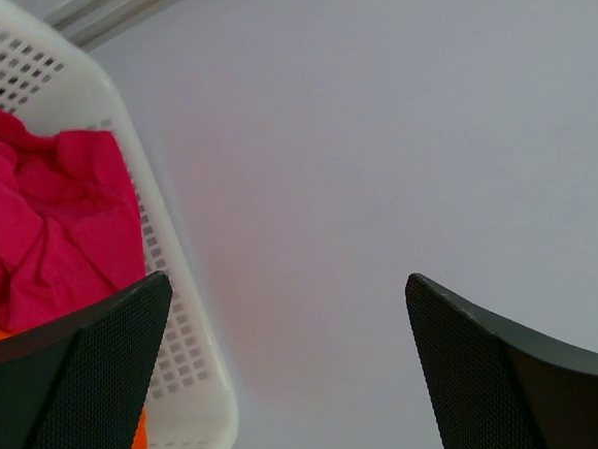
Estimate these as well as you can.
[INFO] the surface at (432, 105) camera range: 0.332 m
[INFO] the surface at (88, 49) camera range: 0.386 m
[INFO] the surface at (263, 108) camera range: 0.359 m
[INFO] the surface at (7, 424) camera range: 0.064 m
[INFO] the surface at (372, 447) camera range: 0.337 m
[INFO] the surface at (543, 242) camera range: 0.314 m
